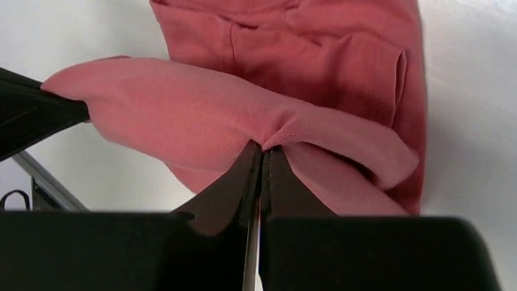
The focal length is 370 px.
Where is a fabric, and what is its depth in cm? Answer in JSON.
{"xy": [301, 58], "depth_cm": 29.7}
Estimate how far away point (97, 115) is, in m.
0.264
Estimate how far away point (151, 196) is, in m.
0.469
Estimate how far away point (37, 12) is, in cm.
51.7
